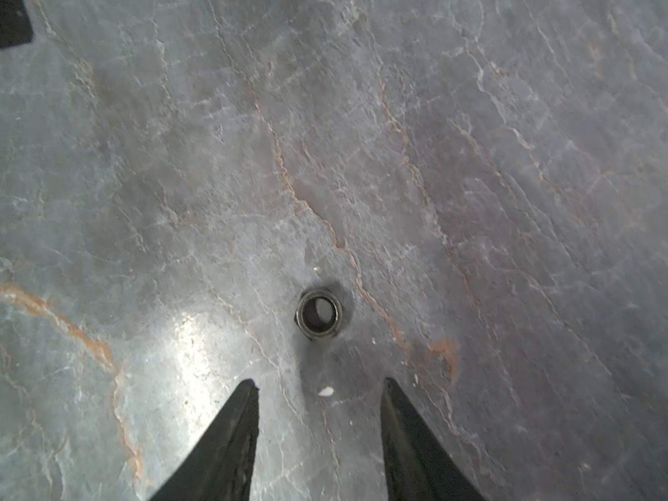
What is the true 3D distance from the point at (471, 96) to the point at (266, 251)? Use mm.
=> 132 mm
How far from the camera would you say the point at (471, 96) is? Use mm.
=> 150 mm
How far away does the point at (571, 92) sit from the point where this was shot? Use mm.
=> 155 mm
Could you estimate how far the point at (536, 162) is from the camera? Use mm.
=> 150 mm
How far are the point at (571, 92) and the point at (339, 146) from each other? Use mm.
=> 128 mm
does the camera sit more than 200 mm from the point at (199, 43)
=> no
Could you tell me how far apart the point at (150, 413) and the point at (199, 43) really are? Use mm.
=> 174 mm
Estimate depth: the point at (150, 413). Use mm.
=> 127 mm
